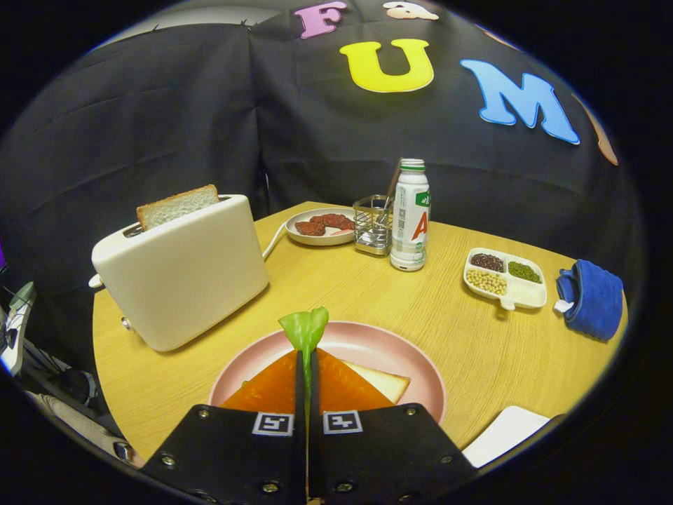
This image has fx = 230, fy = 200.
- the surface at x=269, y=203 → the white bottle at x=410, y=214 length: 32.0 inches
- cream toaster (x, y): x=182, y=273
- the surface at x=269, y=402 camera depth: 3.0 inches
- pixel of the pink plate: x=414, y=365
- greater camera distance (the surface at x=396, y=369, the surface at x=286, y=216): the surface at x=286, y=216
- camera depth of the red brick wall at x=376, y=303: not in view
